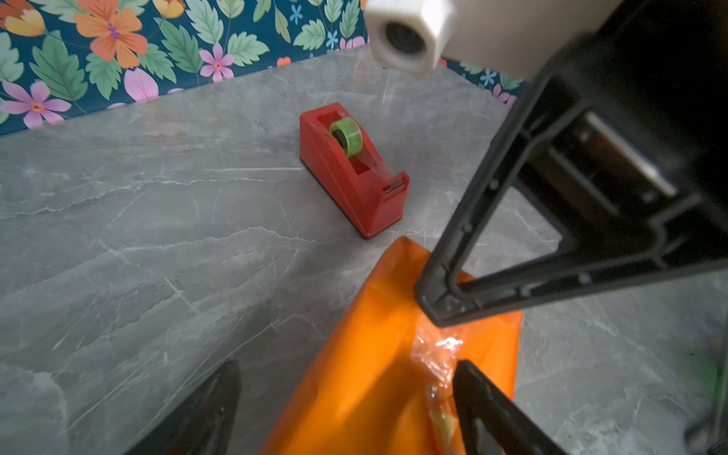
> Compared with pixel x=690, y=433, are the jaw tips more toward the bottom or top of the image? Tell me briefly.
The jaw tips are nearer the top of the image than pixel x=690, y=433.
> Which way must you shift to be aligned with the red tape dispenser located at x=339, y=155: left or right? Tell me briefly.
To grasp the red tape dispenser located at x=339, y=155, the jaws have to slide left.
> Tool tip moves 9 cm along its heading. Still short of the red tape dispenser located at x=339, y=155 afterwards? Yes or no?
Yes
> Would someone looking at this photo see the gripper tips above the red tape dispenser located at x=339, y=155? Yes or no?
No.
